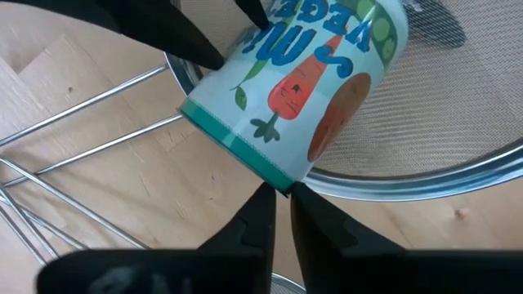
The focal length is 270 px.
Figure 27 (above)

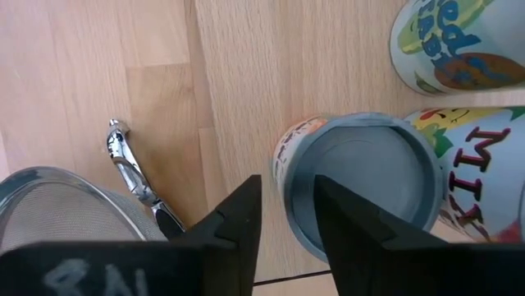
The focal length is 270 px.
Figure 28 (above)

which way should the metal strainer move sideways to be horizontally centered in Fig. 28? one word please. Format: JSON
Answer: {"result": "right"}
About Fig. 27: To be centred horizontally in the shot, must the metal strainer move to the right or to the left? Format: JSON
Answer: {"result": "left"}
